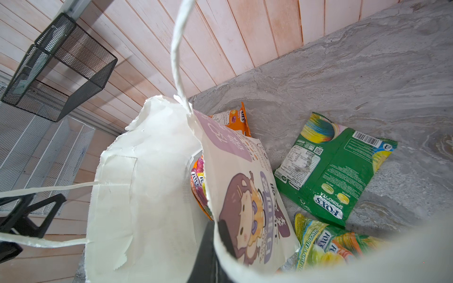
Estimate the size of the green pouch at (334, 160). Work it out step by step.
Real span: about 15.9 cm
Opposite edges: (303, 208), (354, 130)
Apparent span = sqrt((354 - 303)^2 + (208 - 130)^2) = 93 px
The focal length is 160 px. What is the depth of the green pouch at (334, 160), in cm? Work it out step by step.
Depth = focal length * real span / apparent span = 160 * 15.9 / 93 = 27.4 cm
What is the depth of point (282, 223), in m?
0.245
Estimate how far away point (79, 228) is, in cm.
63.8
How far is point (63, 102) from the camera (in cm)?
62.7
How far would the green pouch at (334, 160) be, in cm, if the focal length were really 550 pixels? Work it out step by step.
Depth = focal length * real span / apparent span = 550 * 15.9 / 93 = 94.0 cm
